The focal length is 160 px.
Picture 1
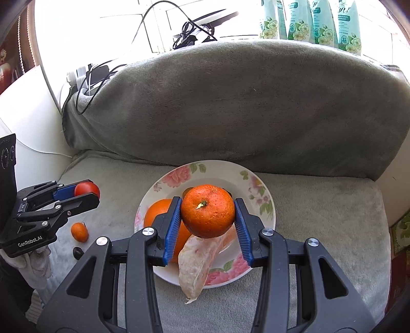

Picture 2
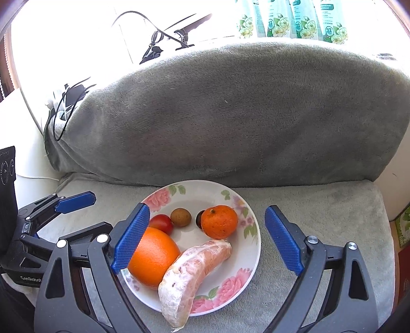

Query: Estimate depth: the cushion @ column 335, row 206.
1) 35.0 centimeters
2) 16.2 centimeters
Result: 2
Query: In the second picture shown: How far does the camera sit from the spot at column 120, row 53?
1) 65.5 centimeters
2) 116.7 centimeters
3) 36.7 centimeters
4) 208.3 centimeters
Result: 1
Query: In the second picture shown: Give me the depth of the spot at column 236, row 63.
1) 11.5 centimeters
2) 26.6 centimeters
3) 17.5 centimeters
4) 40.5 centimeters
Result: 1
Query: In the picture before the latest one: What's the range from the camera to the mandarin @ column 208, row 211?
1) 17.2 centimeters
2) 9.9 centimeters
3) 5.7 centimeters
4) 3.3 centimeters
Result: 2
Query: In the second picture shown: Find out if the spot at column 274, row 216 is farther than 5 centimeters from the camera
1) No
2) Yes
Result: 2
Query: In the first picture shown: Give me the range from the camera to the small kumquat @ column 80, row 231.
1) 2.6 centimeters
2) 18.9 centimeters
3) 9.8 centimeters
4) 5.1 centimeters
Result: 2
